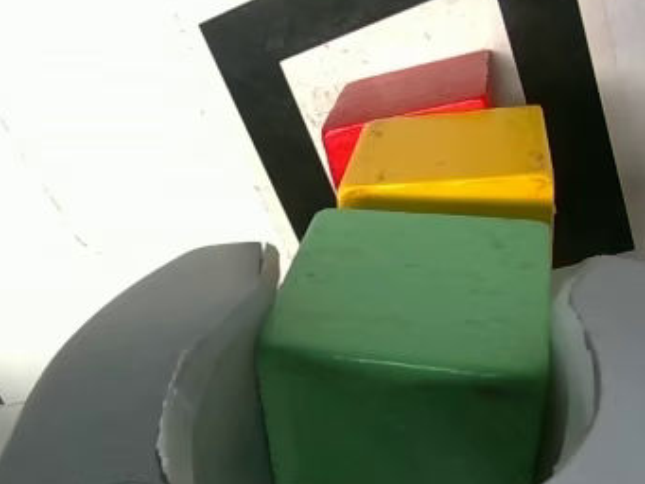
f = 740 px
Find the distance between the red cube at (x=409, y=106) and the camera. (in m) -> approx. 0.183 meters
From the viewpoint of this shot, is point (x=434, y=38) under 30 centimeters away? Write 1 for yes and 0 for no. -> 1
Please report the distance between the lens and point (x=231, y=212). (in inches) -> approx. 9.7 inches
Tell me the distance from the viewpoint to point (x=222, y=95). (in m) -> approx. 0.227 meters
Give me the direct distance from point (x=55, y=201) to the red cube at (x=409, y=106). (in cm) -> approx. 13.7 centimeters
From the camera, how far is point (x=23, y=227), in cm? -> approx. 26.4 centimeters
